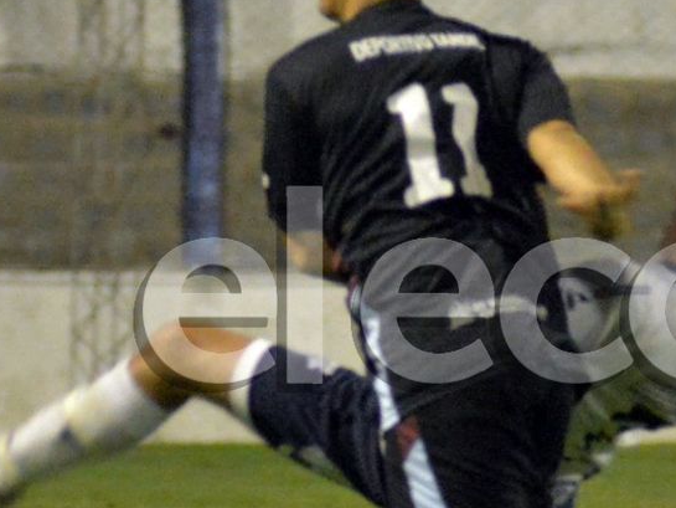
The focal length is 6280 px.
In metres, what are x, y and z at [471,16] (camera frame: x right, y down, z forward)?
(0.88, -1.56, 41.34)

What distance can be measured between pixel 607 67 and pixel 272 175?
30.1 m

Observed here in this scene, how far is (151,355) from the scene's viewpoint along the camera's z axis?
40.4ft

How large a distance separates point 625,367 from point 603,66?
98.9 ft

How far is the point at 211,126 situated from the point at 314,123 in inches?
998

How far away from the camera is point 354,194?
453 inches

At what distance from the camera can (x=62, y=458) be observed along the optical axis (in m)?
12.6

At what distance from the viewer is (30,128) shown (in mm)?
38830

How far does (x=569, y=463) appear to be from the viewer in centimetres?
1194

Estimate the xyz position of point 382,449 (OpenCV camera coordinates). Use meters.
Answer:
(0.08, 0.35, 11.45)

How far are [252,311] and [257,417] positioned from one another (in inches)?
982

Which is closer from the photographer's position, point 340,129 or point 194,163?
point 340,129

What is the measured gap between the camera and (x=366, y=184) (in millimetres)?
11447

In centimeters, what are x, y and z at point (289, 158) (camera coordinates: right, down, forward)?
(-9, -18, 1153)

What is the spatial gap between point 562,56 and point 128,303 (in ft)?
17.2

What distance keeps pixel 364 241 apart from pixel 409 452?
18.9 inches

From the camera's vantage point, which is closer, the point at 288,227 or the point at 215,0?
the point at 288,227

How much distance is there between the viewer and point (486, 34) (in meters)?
11.7

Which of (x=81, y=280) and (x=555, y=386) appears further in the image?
(x=81, y=280)

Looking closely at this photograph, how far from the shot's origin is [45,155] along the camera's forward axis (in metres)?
38.8

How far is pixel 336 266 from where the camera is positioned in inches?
464
